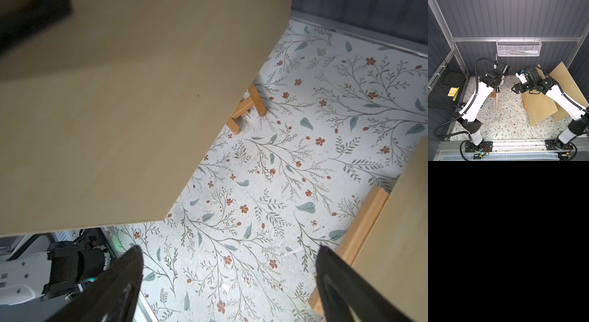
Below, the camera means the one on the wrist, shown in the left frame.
How far forward of the tool tip is the large pale plywood board at (101,101), along the tool axis?
about 75 mm

How far left or right should I steer the arm to line up with the large pale plywood board at (101,101)?
96 mm left

